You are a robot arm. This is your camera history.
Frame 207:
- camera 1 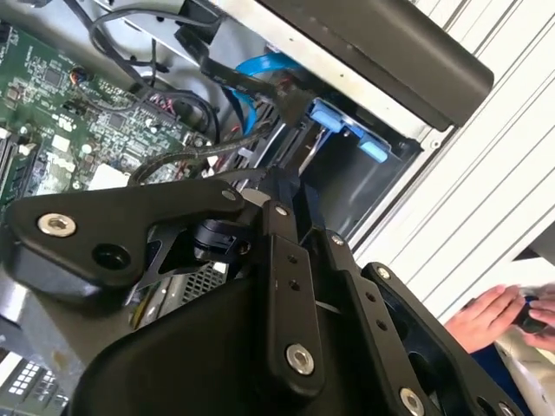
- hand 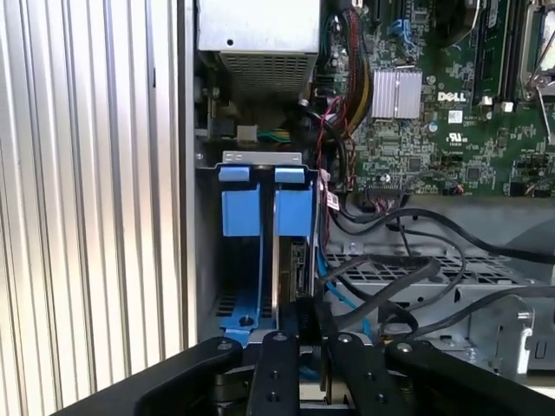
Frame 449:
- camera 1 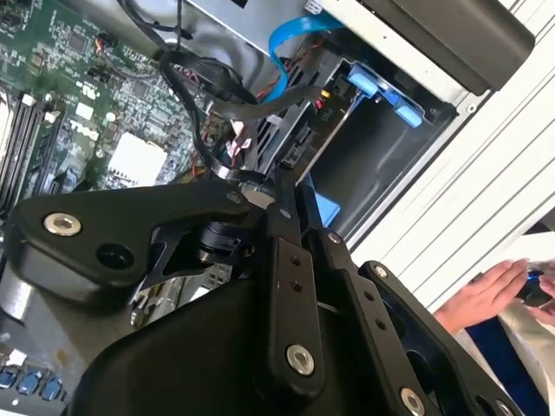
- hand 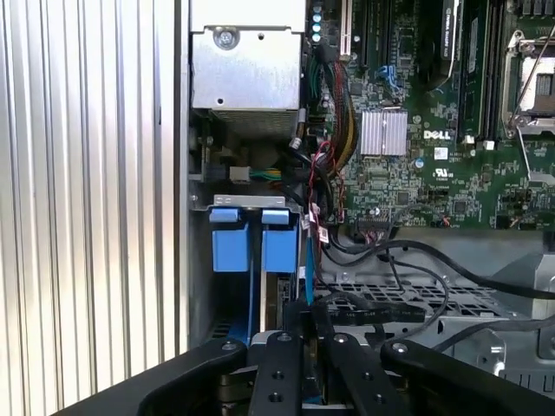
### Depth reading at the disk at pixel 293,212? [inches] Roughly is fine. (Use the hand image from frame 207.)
8

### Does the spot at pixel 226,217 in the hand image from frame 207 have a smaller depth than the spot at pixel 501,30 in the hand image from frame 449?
Yep.

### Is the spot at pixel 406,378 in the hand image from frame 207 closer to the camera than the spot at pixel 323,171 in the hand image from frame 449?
Yep.

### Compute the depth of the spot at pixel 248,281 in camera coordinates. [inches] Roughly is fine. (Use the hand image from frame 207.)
12

